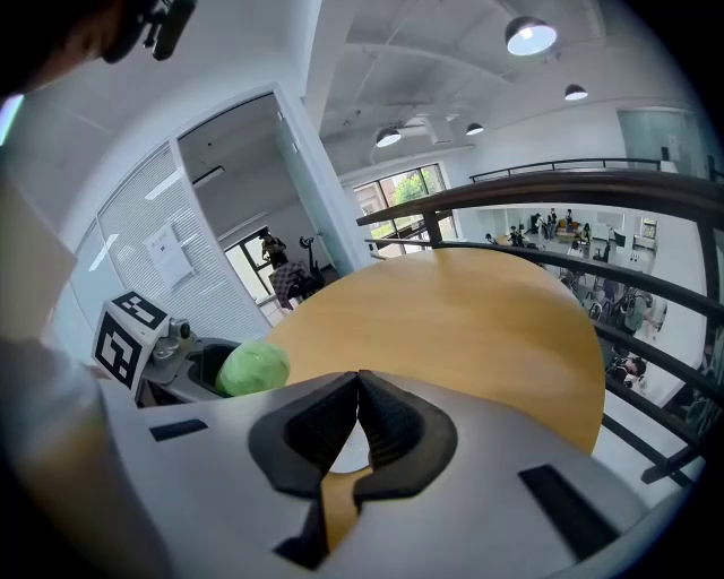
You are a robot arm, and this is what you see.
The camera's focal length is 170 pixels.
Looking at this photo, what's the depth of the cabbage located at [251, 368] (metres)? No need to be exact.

approximately 0.14 m

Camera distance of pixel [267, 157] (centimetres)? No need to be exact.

approximately 304 cm

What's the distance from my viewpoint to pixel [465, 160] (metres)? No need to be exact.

approximately 4.97 m

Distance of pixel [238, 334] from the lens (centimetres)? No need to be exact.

approximately 127 cm

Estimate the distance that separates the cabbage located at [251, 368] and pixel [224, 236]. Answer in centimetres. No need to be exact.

approximately 446 cm

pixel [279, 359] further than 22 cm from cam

no

